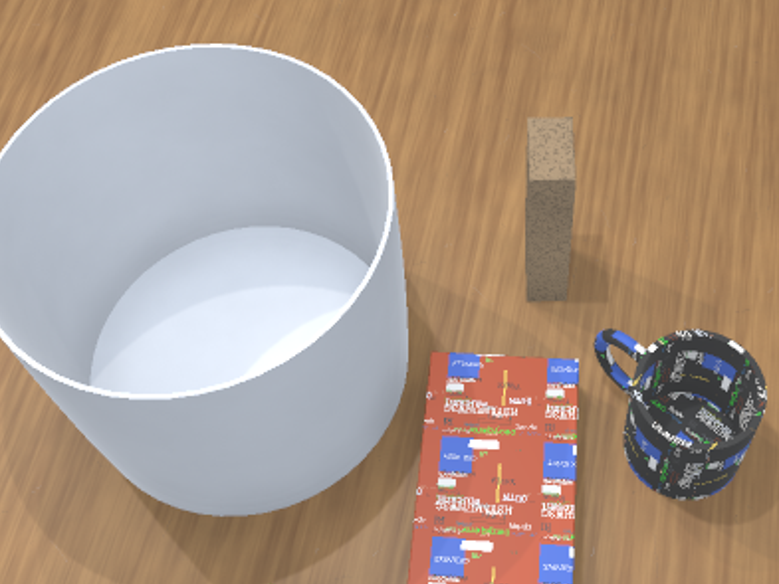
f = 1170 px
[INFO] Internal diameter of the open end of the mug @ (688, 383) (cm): 7
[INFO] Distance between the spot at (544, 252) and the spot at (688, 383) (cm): 13
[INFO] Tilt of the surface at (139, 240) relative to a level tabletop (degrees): 87
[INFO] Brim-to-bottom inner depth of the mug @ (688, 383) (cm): 8
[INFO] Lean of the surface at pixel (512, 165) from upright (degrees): 90
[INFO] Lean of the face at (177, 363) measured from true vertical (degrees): 90
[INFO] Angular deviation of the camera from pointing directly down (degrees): 30
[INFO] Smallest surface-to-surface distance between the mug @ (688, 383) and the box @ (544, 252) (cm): 6
